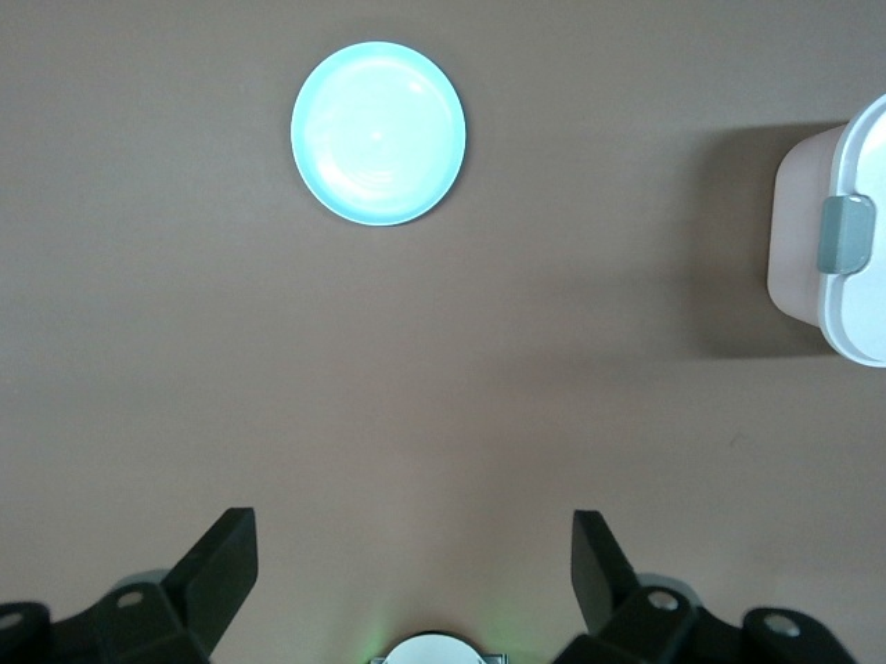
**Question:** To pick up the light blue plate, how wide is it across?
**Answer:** Roughly 18.6cm

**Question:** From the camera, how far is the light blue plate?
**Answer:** Roughly 57.7cm

